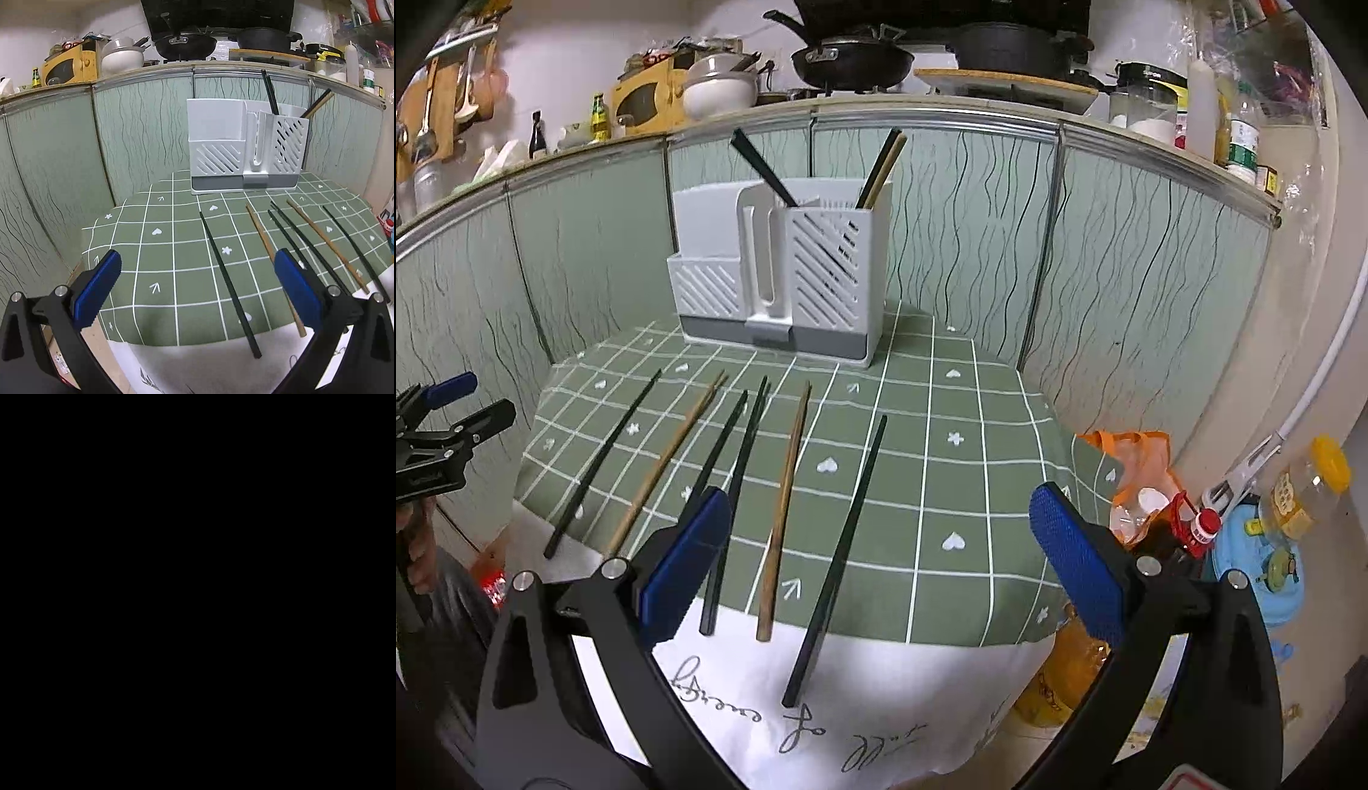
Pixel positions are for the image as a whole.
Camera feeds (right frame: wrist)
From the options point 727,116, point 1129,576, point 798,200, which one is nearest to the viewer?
point 1129,576

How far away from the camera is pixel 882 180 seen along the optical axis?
0.263m

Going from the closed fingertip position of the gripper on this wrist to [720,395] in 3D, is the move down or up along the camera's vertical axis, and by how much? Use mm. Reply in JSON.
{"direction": "up", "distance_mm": 28}

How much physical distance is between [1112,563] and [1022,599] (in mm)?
171

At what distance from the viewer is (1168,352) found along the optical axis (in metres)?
0.535

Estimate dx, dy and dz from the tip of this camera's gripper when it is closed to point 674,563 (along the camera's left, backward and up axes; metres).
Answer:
(0.049, 0.058, -0.004)

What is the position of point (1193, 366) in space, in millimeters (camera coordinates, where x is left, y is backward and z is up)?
(-601, -524, 41)

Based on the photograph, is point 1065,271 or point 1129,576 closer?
point 1129,576

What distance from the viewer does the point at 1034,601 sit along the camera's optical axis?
0.689 ft

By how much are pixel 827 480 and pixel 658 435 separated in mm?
164

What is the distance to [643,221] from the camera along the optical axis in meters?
0.743

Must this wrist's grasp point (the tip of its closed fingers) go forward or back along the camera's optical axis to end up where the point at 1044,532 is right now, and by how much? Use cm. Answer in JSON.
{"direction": "back", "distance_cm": 3.0}

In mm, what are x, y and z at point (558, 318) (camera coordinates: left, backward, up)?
(711, -597, 155)

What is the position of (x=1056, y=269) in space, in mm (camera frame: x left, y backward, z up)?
(-301, -554, 199)

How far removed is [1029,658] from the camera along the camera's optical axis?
0.209 m

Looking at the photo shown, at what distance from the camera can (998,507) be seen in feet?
0.832

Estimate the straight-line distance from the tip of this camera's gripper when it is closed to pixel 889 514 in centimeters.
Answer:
13.0

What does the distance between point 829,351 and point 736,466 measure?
16.5cm

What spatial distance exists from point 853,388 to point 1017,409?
0.159 meters

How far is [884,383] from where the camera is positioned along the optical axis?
0.370 meters

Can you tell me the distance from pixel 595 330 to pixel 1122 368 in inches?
45.26

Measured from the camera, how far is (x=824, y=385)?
36.1 centimetres

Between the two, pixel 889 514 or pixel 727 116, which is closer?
pixel 889 514

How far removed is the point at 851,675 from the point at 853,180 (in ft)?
1.377

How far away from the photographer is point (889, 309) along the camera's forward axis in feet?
1.666

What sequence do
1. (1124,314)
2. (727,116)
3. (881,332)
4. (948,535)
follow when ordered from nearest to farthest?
1. (948,535)
2. (881,332)
3. (1124,314)
4. (727,116)
